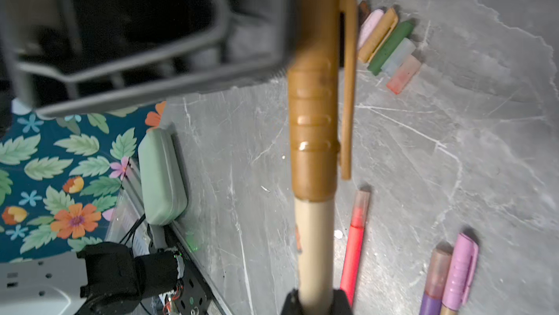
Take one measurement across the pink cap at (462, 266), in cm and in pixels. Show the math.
True size ≈ 5.7 cm
Opposite edges: (452, 310), (469, 238)
Size in pixels = sqrt((469 - 452)^2 + (310 - 238)^2) = 74 px
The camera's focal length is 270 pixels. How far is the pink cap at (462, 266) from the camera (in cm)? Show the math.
Depth = focal length * true size / size in pixels = 270 * 5.7 / 74 = 20.8 cm
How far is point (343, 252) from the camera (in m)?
0.293
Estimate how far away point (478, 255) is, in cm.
22.1
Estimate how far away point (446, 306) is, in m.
0.222
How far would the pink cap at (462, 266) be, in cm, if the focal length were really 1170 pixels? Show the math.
Depth = focal length * true size / size in pixels = 1170 * 5.7 / 74 = 90.1 cm
